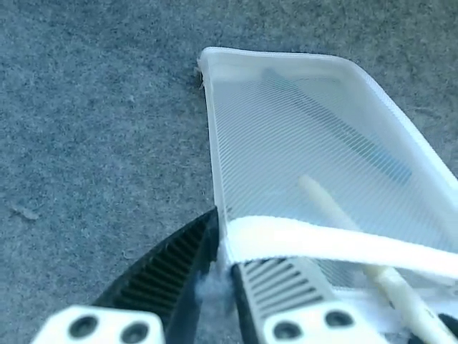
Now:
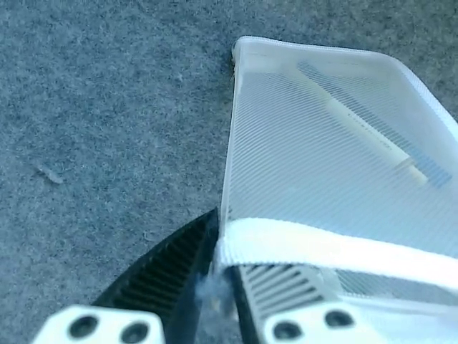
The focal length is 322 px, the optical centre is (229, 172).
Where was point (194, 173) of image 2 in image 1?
[160, 186]
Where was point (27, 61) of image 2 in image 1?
out of view
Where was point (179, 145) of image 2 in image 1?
[142, 163]
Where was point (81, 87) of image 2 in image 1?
[41, 124]
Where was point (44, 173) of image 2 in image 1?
[19, 212]
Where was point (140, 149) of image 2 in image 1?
[106, 173]
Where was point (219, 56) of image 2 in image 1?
[165, 72]
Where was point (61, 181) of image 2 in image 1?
[36, 217]
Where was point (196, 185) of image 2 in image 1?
[164, 198]
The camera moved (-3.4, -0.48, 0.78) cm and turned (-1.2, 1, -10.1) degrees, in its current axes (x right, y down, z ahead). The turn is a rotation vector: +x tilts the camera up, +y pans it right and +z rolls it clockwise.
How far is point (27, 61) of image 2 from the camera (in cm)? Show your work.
In image 1: out of view, so can't triangulate
Depth ≈ 26.3 cm
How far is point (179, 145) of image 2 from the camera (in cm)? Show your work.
In image 1: (142, 163)
Lens distortion: small
Corrected for the turn = (142, 163) rotated by (1.2, -1, 10.1) degrees = (139, 141)
Disparity in x = 139 - 179 = -40 px
Pixels from centre = 139 - 229 = -90 px
Depth = (focal length · move right - pixels from centre · move ahead) / disparity = (322 · (-3.4) - (-90) · 0.78) / (-40) = (-1094.8 - (-70.2)) / (-40) = -1024.6 / (-40) = 25.6 cm
